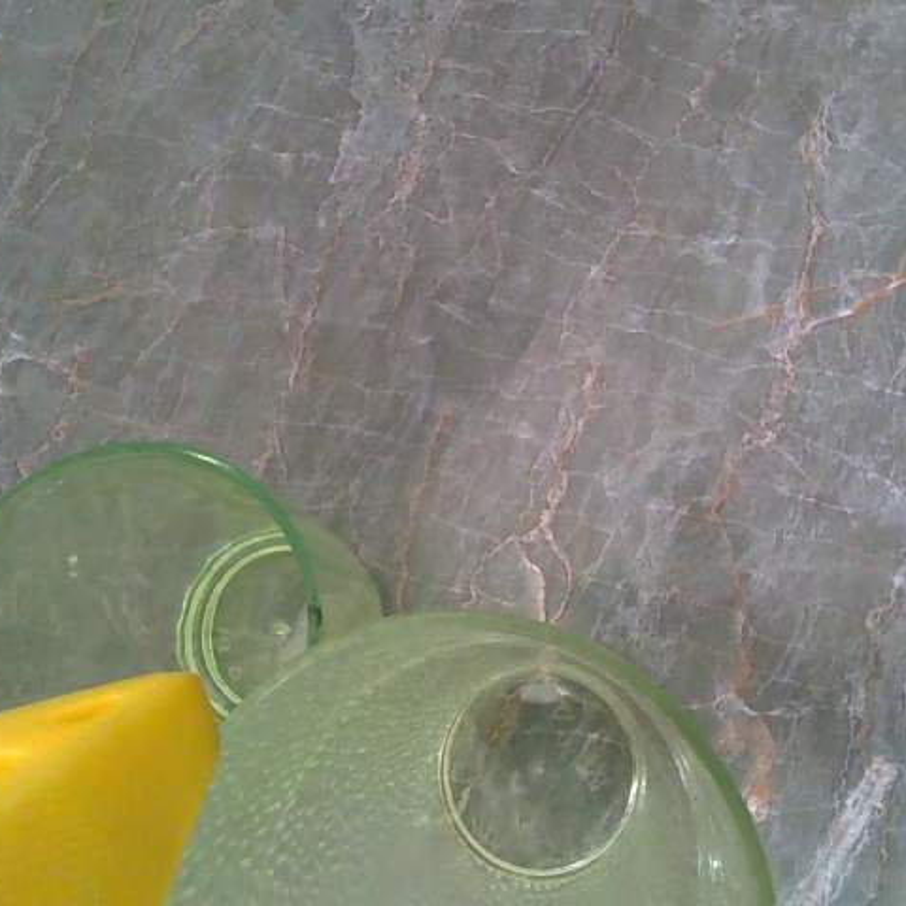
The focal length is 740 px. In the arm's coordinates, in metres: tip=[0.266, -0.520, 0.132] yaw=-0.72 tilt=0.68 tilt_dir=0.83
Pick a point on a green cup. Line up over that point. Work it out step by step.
Green cup: pixel (136, 557)
Where the gripper would land: (576, 677)
Gap right in the image: about -0.116 m
Gap up in the image: about 0.032 m
Image right, in the arm's axes = (cos(yaw), sin(yaw)) = (cos(-0.72), sin(-0.72)) = (0.752, -0.659)
Image up, in the arm's axes = (-sin(yaw), cos(yaw)) = (0.659, 0.752)
Move = gap right * image right + gap up * image up = -0.116 * (0.752, -0.659) + 0.032 * (0.659, 0.752) = (-0.066, 0.101) m
New position = tip + move = (0.266, -0.520) + (-0.066, 0.101) = (0.200, -0.419) m
Distance to move = sqrt((-0.066)^2 + 0.101^2) = 0.121 m
Lined up before moving (within 0.02 m)? 0.121 >= 0.02, so no
